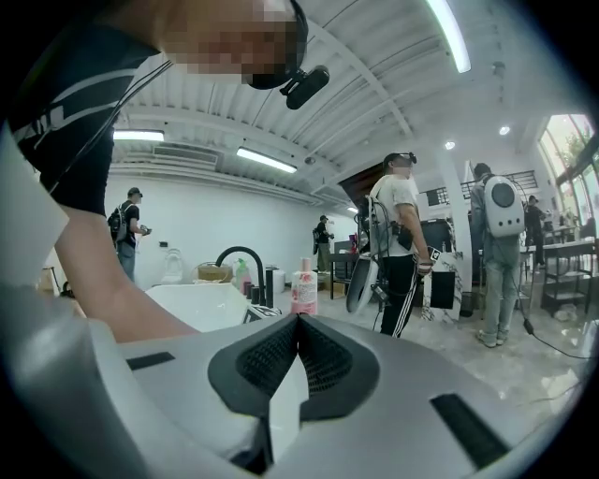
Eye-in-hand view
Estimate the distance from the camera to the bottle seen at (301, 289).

The depth is 1.0 ft.

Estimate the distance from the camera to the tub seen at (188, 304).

The depth is 3.0 ft.

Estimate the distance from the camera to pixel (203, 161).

The depth is 7.5 ft.

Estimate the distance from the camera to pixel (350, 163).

The depth is 9.1 ft.

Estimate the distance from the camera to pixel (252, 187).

The depth is 10.9 ft.

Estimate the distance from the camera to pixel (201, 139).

The depth is 6.3 ft.

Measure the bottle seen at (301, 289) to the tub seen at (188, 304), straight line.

About 3.8 ft apart.

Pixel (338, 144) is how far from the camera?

About 7.7 ft.

